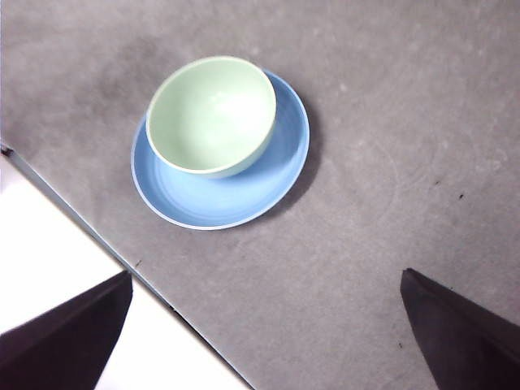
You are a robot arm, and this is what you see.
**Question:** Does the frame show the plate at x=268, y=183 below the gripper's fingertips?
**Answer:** no

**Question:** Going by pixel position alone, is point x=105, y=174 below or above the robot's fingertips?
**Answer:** above

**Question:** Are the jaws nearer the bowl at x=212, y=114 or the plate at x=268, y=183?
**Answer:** the plate

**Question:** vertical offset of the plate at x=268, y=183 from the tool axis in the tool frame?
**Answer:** 57 mm down

